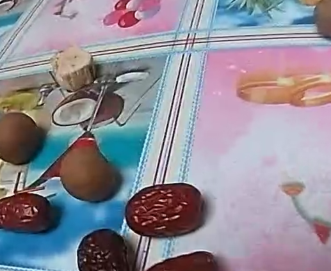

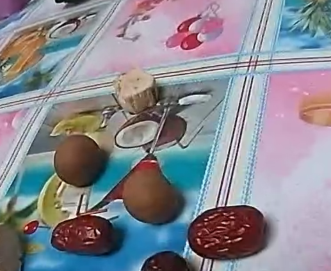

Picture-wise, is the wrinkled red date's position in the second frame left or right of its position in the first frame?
Right
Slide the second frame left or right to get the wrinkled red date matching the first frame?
Left
